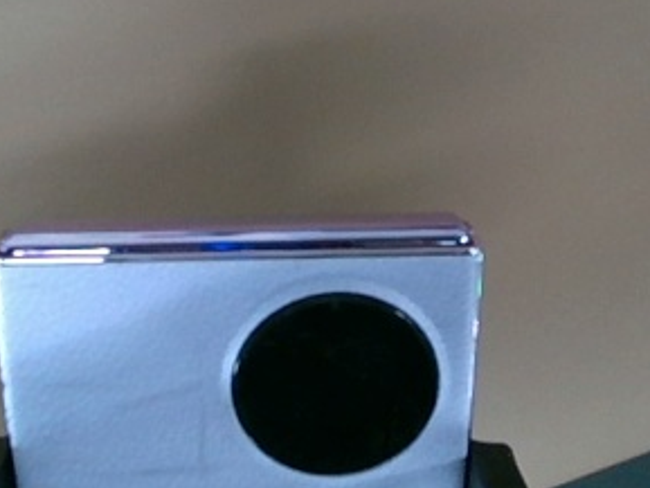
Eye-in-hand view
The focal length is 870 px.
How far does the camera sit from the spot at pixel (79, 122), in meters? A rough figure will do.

0.29 meters

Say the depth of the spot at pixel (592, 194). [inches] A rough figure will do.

13 inches

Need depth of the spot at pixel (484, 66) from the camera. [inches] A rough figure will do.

12 inches

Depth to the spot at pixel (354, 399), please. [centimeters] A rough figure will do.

14 centimeters

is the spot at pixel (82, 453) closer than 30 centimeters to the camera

yes

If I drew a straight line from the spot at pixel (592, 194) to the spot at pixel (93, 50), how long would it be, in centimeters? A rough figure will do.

19 centimeters

